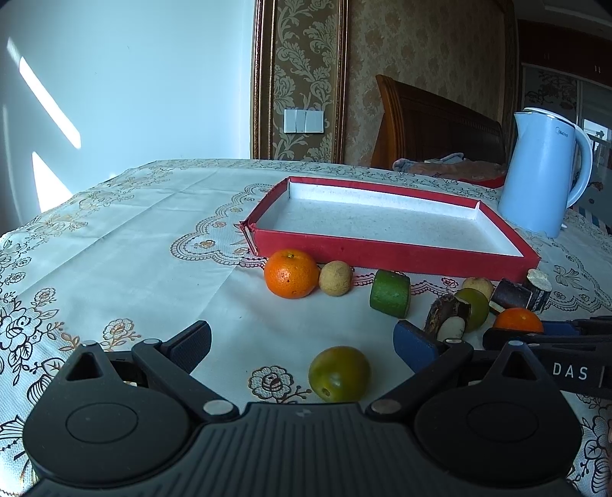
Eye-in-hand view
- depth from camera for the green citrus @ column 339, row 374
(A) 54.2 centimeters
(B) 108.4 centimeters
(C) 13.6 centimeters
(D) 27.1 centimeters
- (C)
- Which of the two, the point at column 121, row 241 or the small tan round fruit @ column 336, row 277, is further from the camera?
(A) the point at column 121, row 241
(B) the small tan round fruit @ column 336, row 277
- (A)
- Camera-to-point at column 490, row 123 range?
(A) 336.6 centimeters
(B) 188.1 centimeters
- (B)
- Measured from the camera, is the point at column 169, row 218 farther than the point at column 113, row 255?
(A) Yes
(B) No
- (A)
